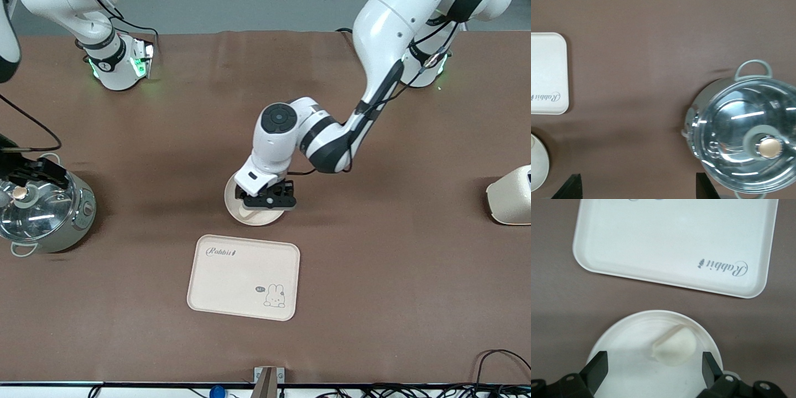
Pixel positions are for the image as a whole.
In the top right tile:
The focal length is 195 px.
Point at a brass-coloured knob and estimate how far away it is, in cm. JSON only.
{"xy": [770, 146], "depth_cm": 33.7}
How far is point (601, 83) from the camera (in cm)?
53.0
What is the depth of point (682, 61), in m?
0.508
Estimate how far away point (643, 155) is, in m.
0.552
